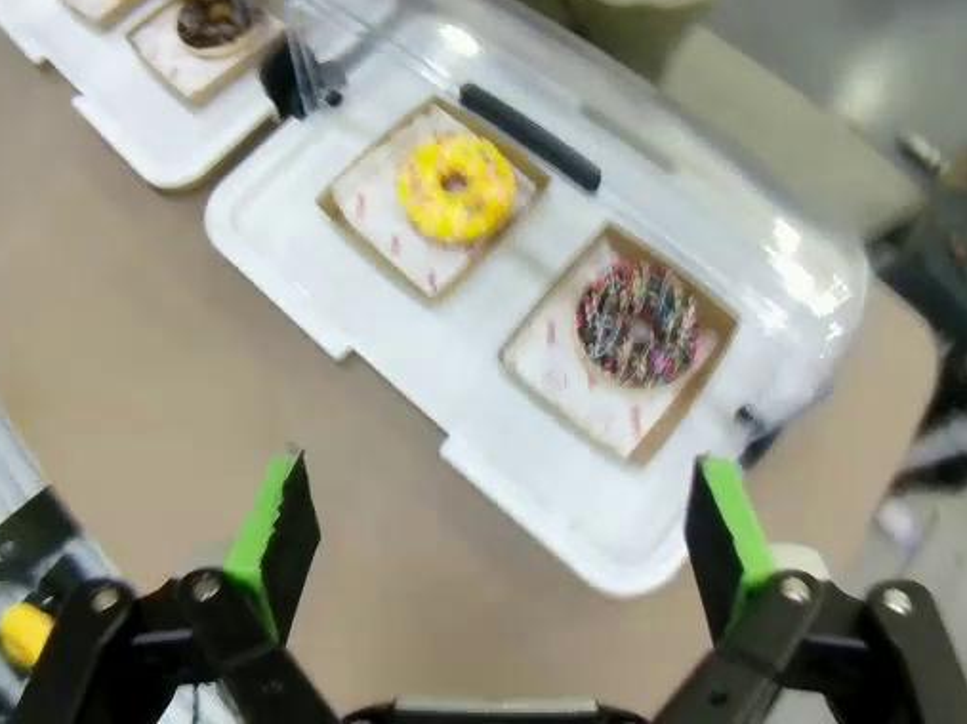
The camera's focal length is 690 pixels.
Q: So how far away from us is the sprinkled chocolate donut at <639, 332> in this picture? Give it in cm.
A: I'd say 49 centimetres.
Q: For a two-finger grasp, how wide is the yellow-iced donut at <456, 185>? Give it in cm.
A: About 9 centimetres.
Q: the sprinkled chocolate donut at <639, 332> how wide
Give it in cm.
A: 10 centimetres or so.
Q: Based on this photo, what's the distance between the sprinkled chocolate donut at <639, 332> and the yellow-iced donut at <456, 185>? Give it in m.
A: It's about 0.19 metres.
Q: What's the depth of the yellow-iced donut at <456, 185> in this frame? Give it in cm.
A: 56 centimetres.
